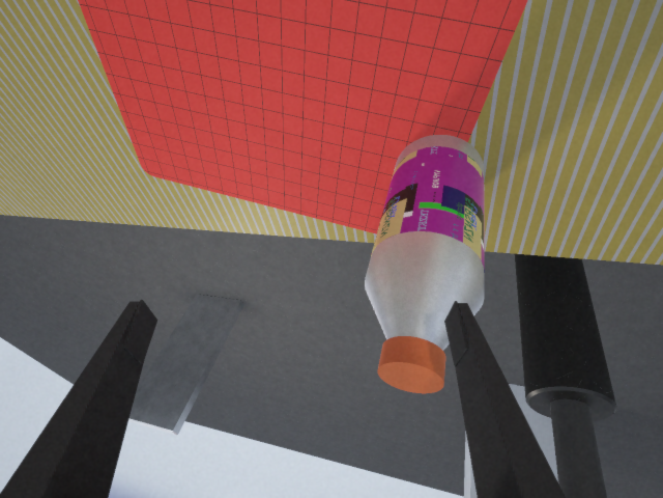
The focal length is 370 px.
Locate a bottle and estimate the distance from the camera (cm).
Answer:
(427,257), 17.5 cm

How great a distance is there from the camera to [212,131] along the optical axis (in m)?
0.298

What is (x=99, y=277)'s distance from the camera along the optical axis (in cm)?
220.4

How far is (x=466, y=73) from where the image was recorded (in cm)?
21.6

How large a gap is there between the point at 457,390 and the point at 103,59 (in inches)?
84.92

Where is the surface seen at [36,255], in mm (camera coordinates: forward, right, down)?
(2221, -1793, 41)

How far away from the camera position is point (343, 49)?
225 mm

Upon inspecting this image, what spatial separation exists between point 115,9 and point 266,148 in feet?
0.434

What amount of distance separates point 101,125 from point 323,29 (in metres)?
0.230

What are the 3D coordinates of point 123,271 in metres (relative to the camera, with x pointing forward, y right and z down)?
(2.058, -1.171, 0.126)

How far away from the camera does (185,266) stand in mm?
1830

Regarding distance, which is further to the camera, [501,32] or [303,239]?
[303,239]

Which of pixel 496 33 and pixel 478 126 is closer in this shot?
pixel 496 33

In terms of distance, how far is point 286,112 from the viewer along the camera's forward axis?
26.7 cm

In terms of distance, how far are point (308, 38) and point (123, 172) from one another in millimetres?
246

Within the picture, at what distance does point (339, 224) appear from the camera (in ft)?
1.108

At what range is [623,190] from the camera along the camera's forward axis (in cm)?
24.2

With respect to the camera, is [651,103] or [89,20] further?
[89,20]
